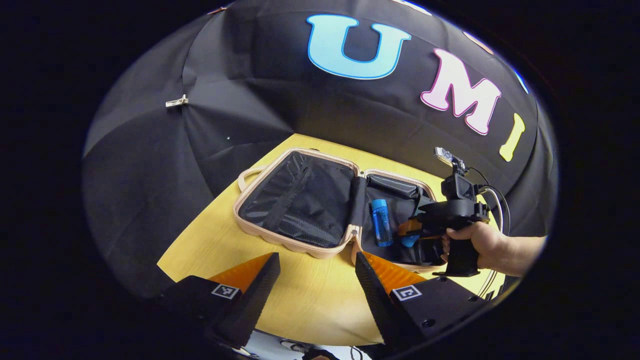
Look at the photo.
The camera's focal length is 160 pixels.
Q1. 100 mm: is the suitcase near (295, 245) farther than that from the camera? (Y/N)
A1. Y.

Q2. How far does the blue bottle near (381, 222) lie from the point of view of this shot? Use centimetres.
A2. Around 36 cm.

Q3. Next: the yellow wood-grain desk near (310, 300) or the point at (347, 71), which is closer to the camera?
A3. The yellow wood-grain desk near (310, 300) is nearer the lens.

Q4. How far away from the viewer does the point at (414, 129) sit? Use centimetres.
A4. Somewhere near 50 cm.

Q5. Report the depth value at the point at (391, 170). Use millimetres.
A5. The camera is 606 mm from the point at (391, 170).

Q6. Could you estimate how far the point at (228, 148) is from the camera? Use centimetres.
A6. That's 63 cm.

